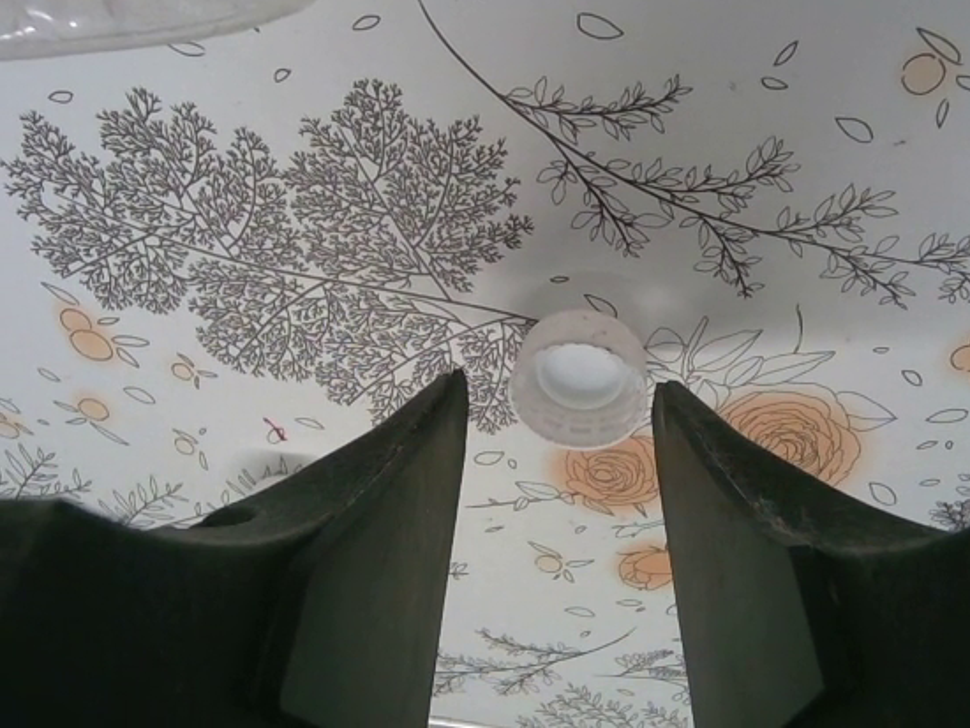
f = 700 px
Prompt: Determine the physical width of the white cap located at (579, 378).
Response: 0.029 m

